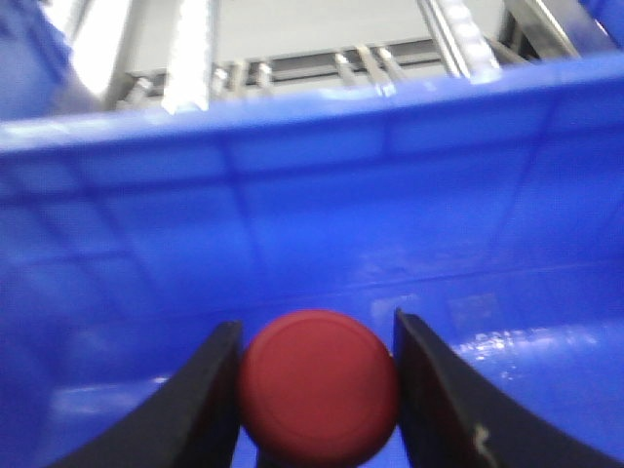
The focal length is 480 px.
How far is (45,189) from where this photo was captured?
21.7 cm

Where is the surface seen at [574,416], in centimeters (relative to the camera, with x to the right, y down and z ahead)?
(14.9, 10.9, 27.2)

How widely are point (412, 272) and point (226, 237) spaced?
12.3cm

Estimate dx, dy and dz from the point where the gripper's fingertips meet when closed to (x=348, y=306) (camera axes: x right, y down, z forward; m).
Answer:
(0.023, 0.023, 0.199)

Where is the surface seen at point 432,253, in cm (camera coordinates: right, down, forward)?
(7.5, 1.9, 29.1)

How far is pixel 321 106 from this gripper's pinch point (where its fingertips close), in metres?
0.117

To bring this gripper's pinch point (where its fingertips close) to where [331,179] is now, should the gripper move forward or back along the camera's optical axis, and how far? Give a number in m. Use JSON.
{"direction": "forward", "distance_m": 0.113}

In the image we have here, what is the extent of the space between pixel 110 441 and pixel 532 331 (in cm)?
28.8

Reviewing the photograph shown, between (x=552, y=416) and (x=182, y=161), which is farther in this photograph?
(x=552, y=416)

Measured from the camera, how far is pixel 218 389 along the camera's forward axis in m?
0.089

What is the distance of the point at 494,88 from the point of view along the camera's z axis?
20.1 cm

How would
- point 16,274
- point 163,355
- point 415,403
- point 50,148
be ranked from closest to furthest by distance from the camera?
1. point 415,403
2. point 50,148
3. point 16,274
4. point 163,355

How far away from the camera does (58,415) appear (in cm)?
28.6

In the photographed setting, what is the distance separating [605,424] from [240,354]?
25.6 centimetres

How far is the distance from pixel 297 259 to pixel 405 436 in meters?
0.179

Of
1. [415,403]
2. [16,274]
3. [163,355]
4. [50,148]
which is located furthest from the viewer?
[163,355]

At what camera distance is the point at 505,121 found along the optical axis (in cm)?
21.2

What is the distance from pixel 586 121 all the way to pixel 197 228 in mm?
191

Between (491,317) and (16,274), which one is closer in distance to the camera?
(16,274)

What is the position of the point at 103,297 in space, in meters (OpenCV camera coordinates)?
(-0.124, 0.045, 0.293)

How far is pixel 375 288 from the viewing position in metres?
0.318

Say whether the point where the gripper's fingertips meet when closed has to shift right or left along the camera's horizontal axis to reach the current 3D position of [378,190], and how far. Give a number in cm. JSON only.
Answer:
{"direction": "right", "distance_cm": 3.2}

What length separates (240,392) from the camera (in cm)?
10.2

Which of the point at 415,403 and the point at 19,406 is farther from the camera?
the point at 19,406

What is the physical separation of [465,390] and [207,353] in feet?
0.159

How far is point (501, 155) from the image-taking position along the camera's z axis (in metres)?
0.228

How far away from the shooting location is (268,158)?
0.215 m
